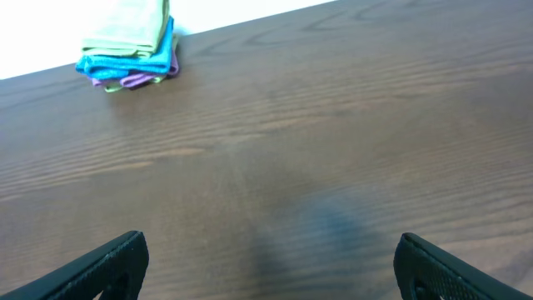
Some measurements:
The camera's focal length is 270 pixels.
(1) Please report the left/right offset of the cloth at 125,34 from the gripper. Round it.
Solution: left: 20 cm
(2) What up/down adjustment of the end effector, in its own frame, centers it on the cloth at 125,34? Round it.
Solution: up: 5 cm
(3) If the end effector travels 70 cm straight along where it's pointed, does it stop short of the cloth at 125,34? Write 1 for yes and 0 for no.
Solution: 0
